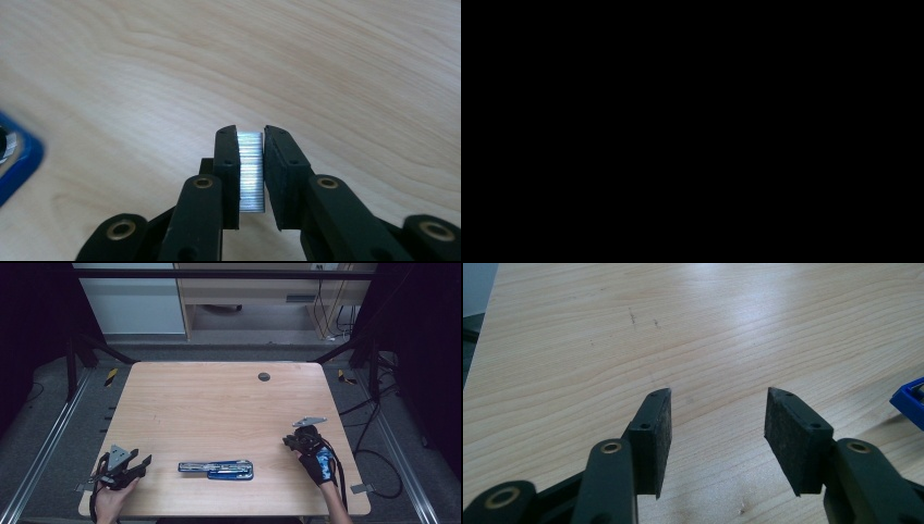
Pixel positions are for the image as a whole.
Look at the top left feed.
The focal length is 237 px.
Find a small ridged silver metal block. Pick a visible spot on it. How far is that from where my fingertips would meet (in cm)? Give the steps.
Where the fingertips would meet: at (248, 144), depth ≈ 11.2 cm
Small ridged silver metal block: at (251, 169), depth ≈ 9.7 cm
Ahead = object depth - fingertip depth = 9.7 - 11.2 = -1.5 cm
Right of the fingertips ≈ 0.0 cm
Down from the fingertips ≈ 0.9 cm
Total distance = √(ahead² + right² + down²) = √((-1.5)² + 0.0² + 0.9²) = 1.7 cm
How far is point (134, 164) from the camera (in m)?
0.138
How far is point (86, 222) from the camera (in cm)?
12.7
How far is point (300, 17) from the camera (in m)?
0.175
